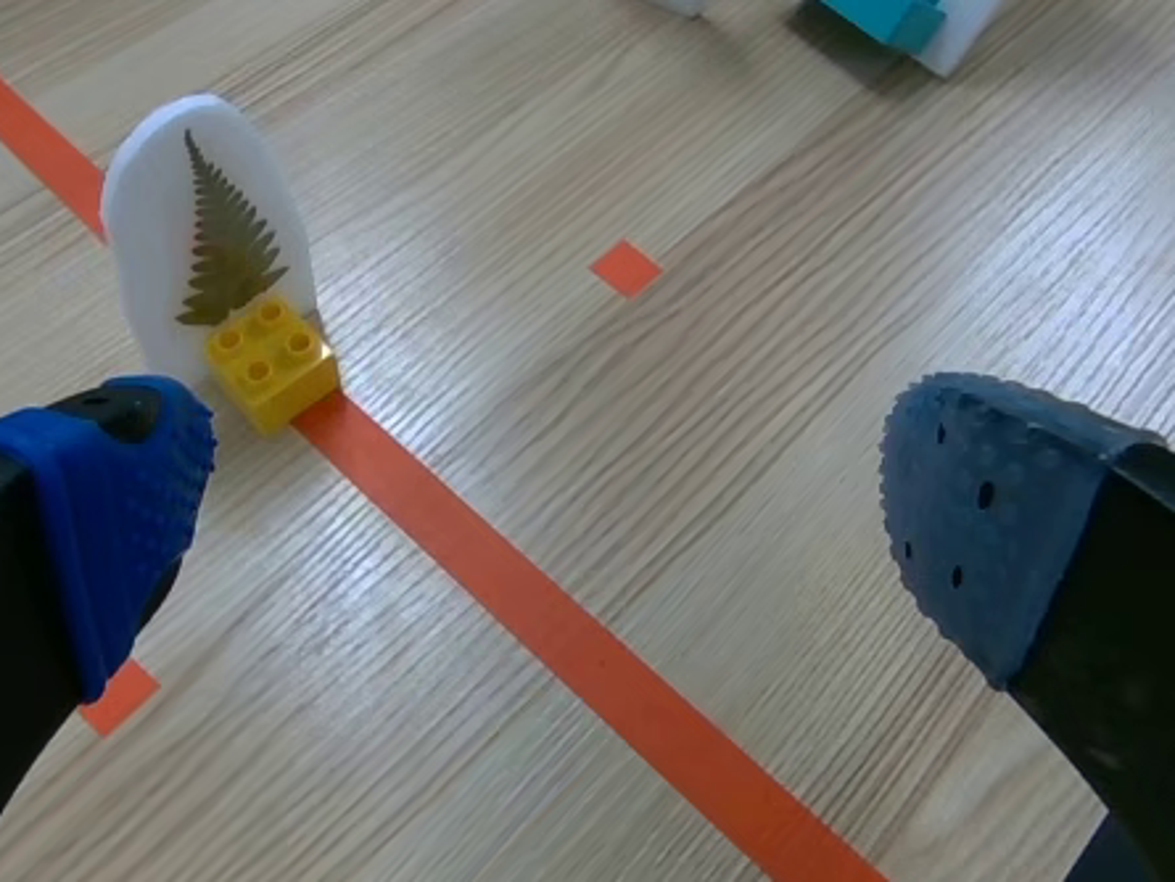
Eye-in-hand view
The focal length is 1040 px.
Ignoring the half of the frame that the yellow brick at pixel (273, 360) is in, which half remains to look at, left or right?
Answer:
right
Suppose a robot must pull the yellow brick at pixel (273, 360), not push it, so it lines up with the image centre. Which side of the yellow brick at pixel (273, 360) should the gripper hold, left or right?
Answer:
right
